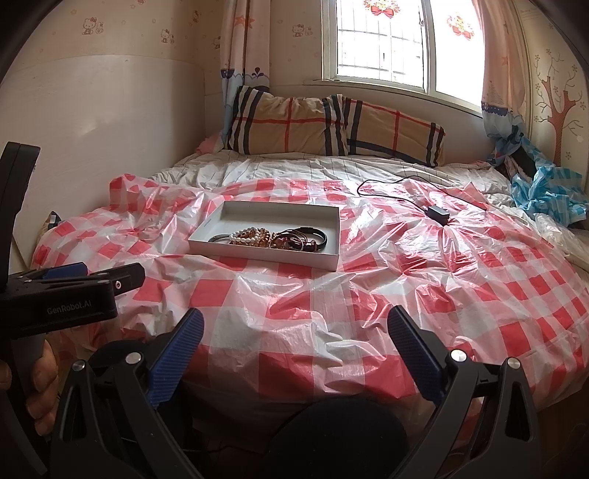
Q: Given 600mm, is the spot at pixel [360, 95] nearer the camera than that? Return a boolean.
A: false
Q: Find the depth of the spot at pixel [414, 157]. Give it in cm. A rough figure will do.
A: 102cm
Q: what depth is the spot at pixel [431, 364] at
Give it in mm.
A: 69mm
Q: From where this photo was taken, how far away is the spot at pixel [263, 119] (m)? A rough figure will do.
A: 1.03m
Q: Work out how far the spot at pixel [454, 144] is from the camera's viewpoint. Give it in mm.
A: 1031mm
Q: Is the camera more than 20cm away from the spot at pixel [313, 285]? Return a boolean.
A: true
